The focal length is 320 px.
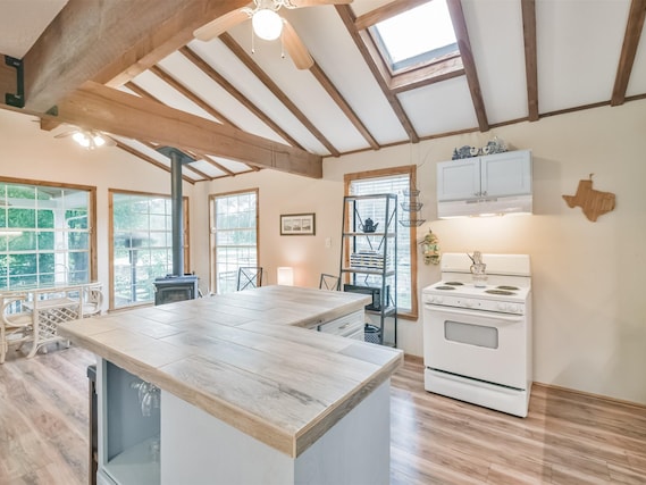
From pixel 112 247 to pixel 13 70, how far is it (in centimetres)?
378

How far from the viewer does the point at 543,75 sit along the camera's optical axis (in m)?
2.53

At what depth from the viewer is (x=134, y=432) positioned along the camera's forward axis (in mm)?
1568

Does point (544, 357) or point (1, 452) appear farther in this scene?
point (544, 357)

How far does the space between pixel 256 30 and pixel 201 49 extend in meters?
1.61

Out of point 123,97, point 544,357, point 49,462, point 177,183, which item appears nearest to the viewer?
point 49,462

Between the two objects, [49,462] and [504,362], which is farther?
[504,362]

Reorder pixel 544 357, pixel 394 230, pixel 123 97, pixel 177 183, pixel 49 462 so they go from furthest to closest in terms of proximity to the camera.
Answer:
pixel 177 183 → pixel 394 230 → pixel 544 357 → pixel 123 97 → pixel 49 462

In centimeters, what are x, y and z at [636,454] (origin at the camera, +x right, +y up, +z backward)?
(202, -137, -206)

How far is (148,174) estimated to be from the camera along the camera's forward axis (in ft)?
18.7

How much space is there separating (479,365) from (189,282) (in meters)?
3.94

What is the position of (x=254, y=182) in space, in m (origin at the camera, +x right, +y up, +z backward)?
(-1.15, 1.02, -5.43)

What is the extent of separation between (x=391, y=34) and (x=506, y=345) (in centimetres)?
268

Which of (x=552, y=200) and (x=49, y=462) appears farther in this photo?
(x=552, y=200)

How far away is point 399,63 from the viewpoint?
2.89 m

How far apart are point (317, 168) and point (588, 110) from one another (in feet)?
9.41

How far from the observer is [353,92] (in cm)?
308

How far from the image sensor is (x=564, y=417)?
2.48 meters

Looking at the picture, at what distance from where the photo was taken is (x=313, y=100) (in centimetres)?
330

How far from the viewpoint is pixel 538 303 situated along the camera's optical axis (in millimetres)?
2984

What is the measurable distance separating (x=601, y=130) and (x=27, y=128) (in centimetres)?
665

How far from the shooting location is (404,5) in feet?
7.08

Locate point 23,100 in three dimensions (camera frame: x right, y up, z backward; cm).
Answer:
(-191, 90, -205)
